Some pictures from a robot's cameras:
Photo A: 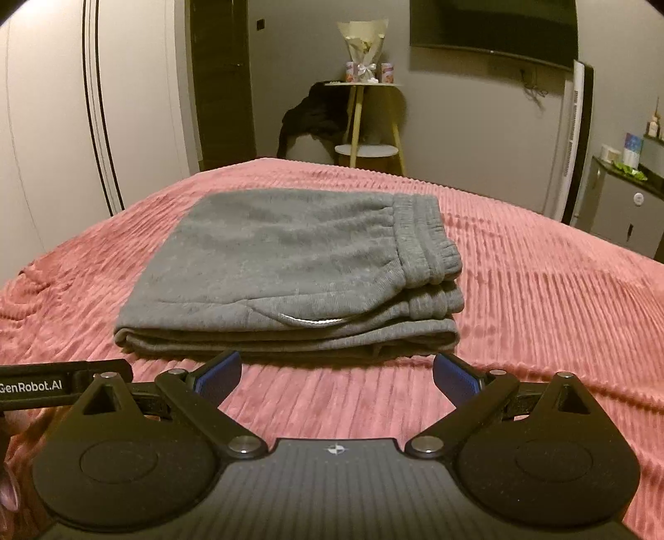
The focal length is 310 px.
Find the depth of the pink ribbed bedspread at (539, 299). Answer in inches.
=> I'd say 11.6 in.
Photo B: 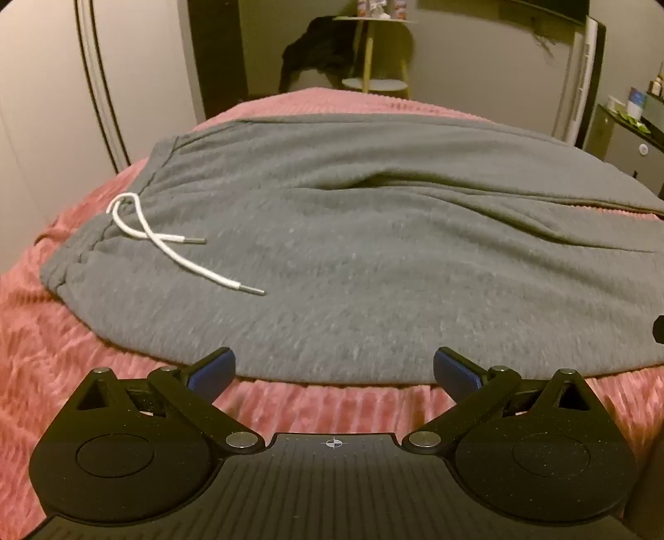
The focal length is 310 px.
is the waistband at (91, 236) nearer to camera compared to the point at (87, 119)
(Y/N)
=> Y.
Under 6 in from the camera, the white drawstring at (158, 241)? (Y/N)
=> N.
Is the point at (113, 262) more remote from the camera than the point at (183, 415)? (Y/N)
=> Y.
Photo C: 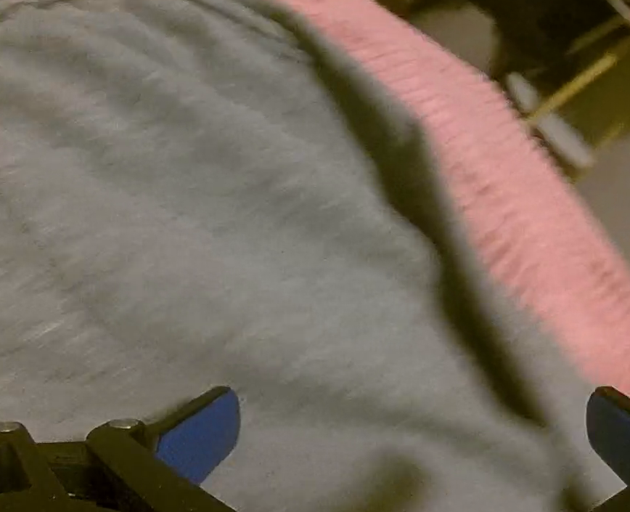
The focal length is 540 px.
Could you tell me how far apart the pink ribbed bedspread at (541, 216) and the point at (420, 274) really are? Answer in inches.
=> Close to 10.1 in.
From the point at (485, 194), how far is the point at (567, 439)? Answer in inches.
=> About 8.9 in.
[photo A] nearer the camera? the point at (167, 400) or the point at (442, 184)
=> The point at (167, 400) is closer.
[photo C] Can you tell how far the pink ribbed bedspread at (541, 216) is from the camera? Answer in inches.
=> Approximately 17.9 in.
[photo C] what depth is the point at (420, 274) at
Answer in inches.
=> 10.0 in, roughly.
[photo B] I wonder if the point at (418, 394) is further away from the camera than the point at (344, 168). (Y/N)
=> N.
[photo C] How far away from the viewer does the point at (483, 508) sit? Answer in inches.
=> About 7.4 in from the camera.
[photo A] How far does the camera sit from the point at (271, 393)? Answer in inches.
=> 8.9 in, roughly.
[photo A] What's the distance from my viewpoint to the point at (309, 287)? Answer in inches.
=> That's 11.0 in.
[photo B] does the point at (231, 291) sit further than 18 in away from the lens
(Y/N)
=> N.
